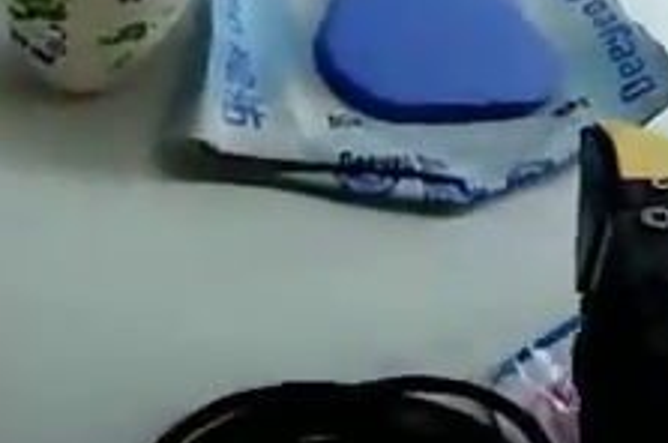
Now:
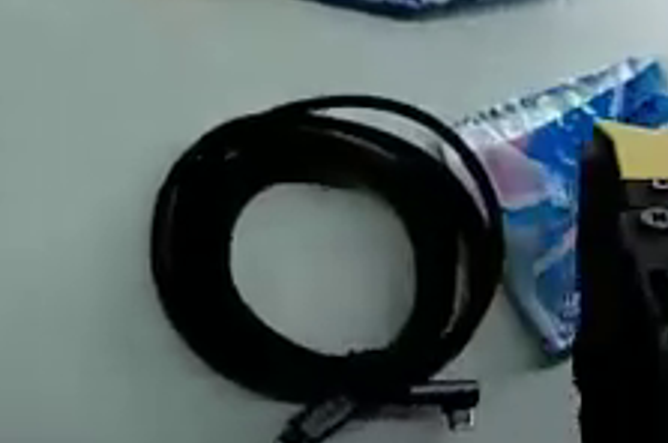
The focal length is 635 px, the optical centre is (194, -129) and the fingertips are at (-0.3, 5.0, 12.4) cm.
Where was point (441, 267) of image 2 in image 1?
out of view
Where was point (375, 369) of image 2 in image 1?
out of view
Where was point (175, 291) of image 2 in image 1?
out of view
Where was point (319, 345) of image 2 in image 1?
out of view
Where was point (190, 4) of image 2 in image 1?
[152, 208]
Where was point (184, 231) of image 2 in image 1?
out of view
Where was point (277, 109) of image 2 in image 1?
[284, 386]
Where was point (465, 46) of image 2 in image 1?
[517, 244]
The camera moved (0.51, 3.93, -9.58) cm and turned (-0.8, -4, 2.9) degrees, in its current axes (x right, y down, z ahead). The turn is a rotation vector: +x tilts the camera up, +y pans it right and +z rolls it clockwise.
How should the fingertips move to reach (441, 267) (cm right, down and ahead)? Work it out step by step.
Same point in image 1: out of view, so can't triangulate
Estimated depth ≈ 16.6 cm
Right of the camera ≈ 8.0 cm
Down from the camera ≈ 12.9 cm
Offset = (right, down, depth) - fingertips = (8.0, 12.9, 16.6) - (-0.3, 5.0, 12.4) = (8.3, 7.9, 4.2) cm
Between the fingers? no
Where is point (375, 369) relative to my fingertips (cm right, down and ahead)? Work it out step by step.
Same point in image 1: out of view, so can't triangulate
Estimated depth ≈ 13.4 cm
Right of the camera ≈ 5.2 cm
Down from the camera ≈ 14.2 cm
Offset = (right, down, depth) - fingertips = (5.2, 14.2, 13.4) - (-0.3, 5.0, 12.4) = (5.5, 9.2, 1.0) cm
Between the fingers? no
